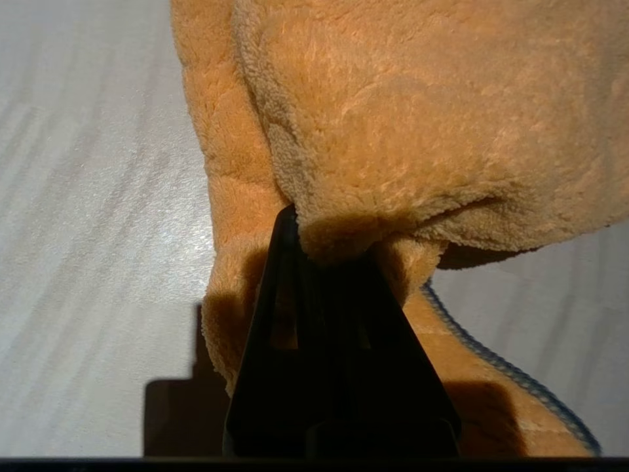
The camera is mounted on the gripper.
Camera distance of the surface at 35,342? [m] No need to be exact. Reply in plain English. Somewhere near 0.13 metres.
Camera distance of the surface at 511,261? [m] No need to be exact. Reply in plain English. Somewhere near 0.16 metres.
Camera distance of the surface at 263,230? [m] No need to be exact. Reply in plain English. Somewhere near 0.13 metres.
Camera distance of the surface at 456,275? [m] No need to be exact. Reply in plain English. Somewhere near 0.16 metres.
